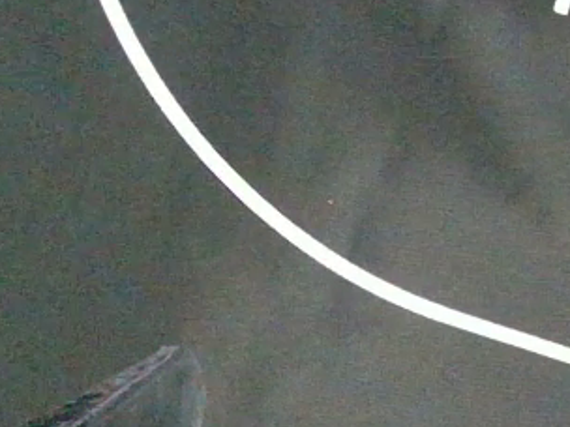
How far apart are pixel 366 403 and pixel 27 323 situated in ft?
0.291

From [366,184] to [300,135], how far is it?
22 mm

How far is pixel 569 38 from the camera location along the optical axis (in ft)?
0.726

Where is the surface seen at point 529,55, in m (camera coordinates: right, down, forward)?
(0.069, -0.045, 0.221)

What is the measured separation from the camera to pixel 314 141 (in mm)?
220

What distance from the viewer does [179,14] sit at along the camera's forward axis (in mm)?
223

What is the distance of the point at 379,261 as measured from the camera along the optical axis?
0.217 m

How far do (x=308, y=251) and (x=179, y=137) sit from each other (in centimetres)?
4.5

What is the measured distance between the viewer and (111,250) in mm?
219

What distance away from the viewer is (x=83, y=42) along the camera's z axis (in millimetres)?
223

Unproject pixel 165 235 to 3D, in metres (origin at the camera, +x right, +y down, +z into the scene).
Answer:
(-0.030, 0.006, 0.219)

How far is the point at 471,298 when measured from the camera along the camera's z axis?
21.6 cm

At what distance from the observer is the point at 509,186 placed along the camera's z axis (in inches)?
8.59

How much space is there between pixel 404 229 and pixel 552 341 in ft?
0.171

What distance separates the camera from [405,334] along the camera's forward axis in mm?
216

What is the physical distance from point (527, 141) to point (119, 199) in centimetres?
11.0

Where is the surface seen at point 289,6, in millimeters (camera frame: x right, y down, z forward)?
(2, -55, 223)

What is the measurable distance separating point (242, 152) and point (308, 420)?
73 mm
